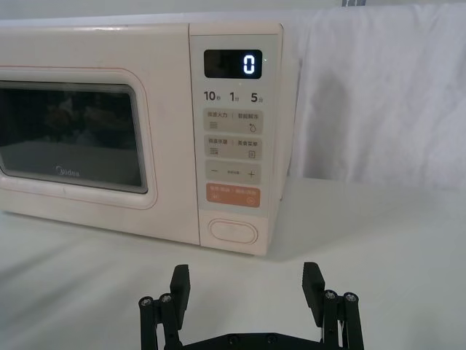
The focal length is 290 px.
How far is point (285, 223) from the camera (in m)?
0.41
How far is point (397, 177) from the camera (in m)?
0.59
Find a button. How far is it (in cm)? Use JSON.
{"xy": [233, 230], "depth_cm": 32.4}
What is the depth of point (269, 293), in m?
0.30
